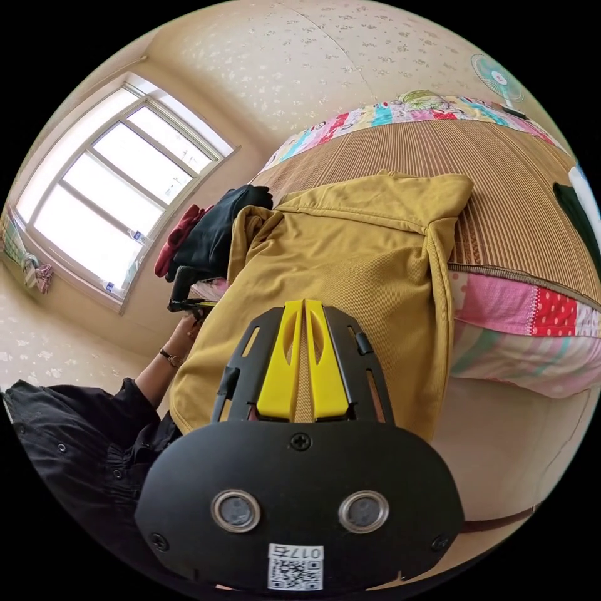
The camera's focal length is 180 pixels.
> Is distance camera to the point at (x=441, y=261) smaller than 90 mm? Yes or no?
No.
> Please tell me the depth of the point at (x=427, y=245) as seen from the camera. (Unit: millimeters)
Approximately 166 mm.
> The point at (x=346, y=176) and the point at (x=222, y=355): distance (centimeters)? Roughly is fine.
Approximately 51 cm.
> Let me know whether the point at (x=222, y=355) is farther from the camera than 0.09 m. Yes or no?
Yes.
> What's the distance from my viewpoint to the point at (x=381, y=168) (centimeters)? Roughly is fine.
Approximately 33 cm.
